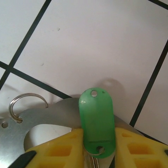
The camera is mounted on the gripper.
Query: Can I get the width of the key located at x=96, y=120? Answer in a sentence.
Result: Width-wise, the key located at x=96, y=120 comes in at 0.021 metres.
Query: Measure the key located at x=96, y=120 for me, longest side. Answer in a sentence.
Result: Measured end to end, the key located at x=96, y=120 is approximately 0.046 metres.
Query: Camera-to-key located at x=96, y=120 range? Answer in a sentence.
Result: The depth at the key located at x=96, y=120 is 0.087 metres.
